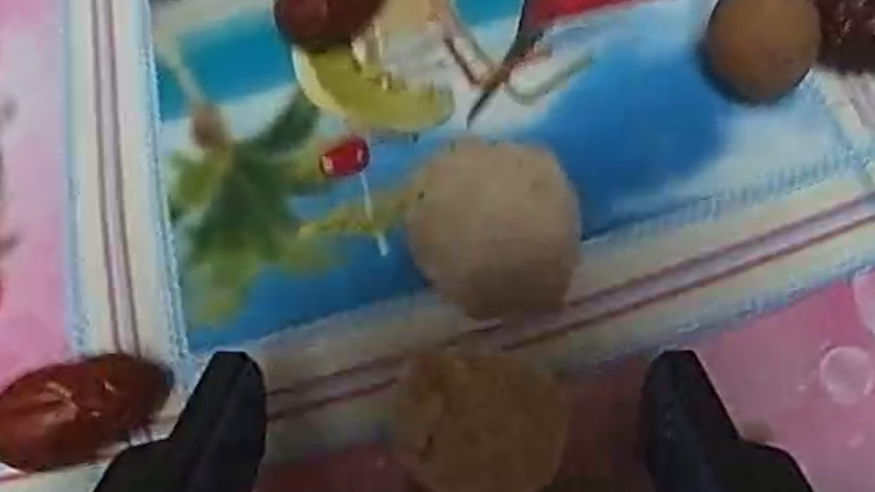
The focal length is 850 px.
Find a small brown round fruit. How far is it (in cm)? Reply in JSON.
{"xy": [759, 34], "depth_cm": 14.2}
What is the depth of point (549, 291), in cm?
13.4
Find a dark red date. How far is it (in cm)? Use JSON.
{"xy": [76, 409], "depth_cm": 12.2}
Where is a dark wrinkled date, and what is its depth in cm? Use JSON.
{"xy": [870, 23], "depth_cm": 14.5}
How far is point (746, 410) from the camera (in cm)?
12.4
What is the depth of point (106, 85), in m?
0.171
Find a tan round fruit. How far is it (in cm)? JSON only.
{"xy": [480, 428], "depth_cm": 11.5}
